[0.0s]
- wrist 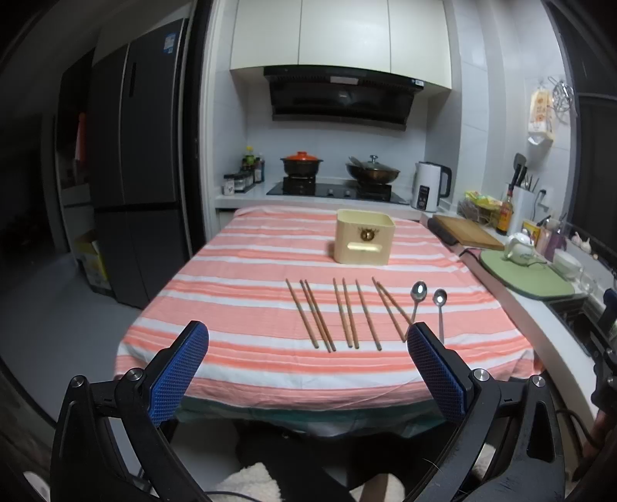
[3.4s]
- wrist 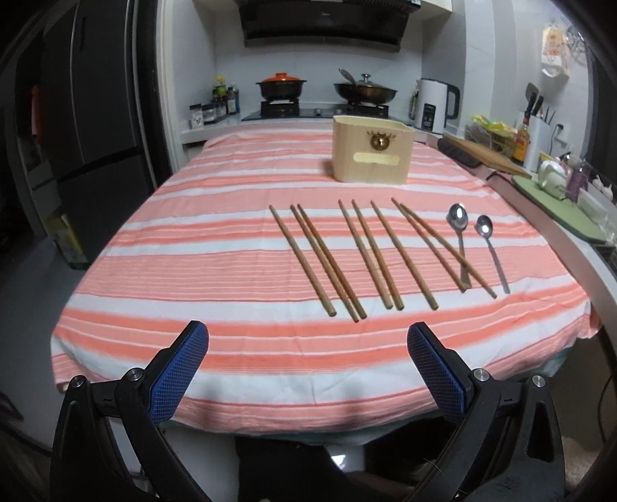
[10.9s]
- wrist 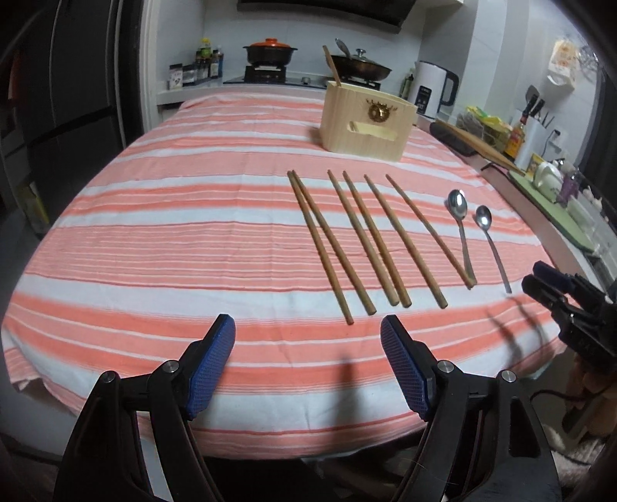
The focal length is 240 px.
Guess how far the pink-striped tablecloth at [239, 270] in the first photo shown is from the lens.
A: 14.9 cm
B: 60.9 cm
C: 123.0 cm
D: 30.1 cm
B
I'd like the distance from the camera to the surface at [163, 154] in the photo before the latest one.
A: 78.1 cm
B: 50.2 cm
A
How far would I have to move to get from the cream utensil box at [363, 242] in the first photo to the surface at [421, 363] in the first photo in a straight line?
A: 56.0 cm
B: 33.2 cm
A
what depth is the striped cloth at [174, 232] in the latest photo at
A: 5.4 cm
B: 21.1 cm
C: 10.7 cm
B
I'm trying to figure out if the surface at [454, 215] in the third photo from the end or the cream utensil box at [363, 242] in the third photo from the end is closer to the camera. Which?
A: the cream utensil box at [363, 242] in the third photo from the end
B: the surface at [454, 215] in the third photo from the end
A
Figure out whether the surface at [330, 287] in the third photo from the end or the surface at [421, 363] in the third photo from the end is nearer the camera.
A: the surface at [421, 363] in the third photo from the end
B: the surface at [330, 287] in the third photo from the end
A
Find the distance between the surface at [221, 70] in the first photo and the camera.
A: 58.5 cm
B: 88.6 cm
B
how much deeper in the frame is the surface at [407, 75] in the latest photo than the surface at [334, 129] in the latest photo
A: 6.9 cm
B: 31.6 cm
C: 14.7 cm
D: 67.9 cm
D
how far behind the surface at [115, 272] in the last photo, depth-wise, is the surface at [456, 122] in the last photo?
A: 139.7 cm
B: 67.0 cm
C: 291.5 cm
B
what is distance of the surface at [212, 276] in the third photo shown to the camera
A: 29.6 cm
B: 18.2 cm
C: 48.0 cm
B
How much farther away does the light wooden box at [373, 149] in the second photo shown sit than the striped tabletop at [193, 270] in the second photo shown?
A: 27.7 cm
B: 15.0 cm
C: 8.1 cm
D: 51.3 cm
B
